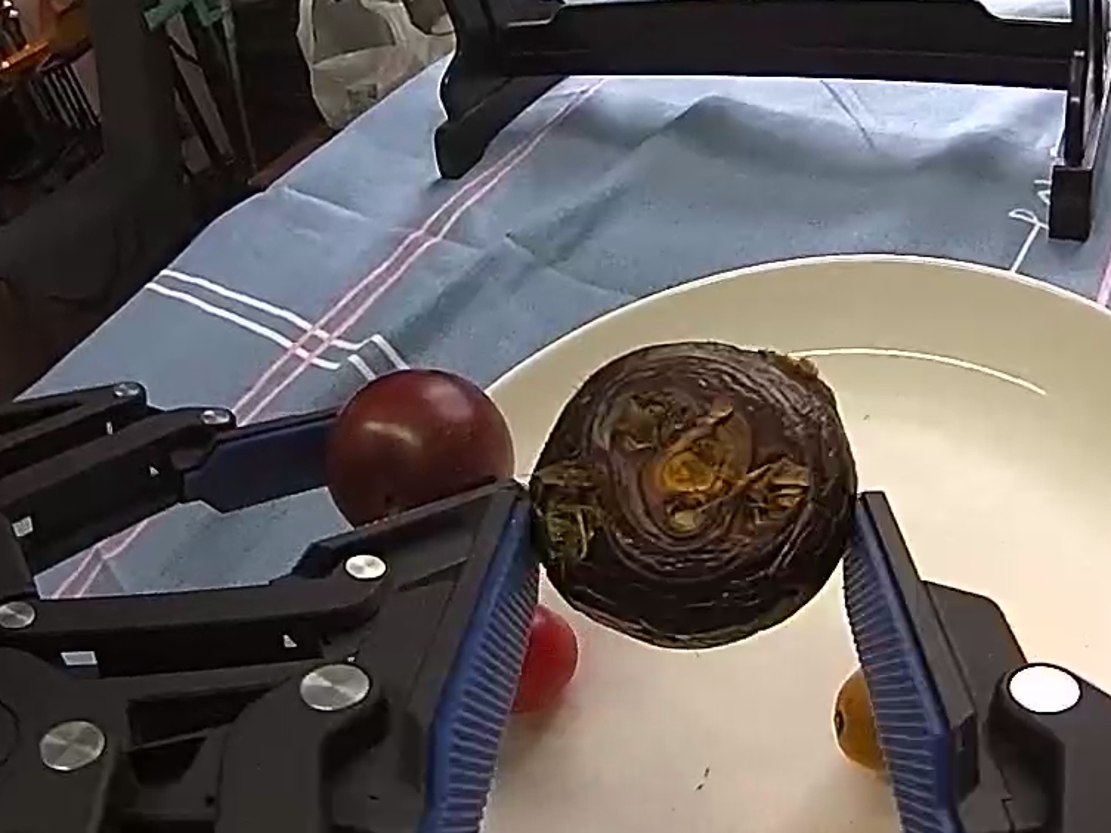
Prompt: Set the gripper width for the rough brown fruit at (689, 516): how wide is it?
Response: 0.043 m.

Prompt: How far away from the viewer does the rough brown fruit at (689, 516) sit?
Response: 0.111 m.

